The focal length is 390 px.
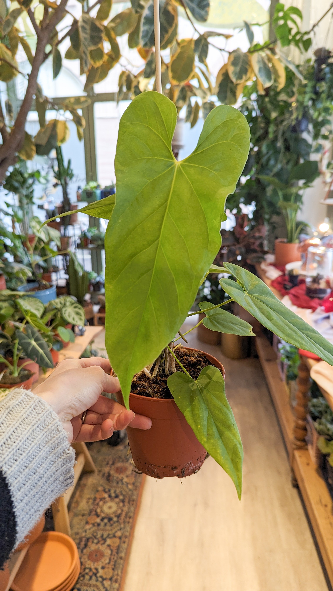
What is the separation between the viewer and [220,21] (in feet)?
11.2

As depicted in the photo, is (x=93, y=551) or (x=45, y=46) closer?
(x=45, y=46)

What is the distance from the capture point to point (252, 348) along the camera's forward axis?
10.8ft

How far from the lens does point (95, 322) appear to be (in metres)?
3.57

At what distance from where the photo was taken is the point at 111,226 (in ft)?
1.28

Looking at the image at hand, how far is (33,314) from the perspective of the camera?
1771mm

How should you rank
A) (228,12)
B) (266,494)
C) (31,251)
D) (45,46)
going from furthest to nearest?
(228,12)
(31,251)
(266,494)
(45,46)

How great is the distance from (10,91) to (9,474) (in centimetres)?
484

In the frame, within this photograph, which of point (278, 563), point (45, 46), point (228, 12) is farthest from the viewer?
point (228, 12)

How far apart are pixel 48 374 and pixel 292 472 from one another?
1.24 metres

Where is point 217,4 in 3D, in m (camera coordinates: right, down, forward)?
(0.44, -2.47, 3.32)

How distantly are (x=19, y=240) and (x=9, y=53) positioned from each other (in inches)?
53.6

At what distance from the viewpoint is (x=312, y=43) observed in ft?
9.16

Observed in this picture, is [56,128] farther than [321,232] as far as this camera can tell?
No

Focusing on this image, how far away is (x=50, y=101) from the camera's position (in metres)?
1.45

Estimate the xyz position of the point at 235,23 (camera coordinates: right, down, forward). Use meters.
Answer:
(0.60, -2.40, 3.45)

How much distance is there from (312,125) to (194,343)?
1.96 meters

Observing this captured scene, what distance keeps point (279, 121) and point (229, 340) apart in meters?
1.69

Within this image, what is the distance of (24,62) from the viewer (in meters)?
4.34

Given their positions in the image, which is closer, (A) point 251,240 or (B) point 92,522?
(B) point 92,522

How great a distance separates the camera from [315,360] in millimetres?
1476

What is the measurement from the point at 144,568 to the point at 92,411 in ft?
3.59

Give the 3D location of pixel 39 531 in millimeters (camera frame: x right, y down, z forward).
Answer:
(-468, 872, 1445)
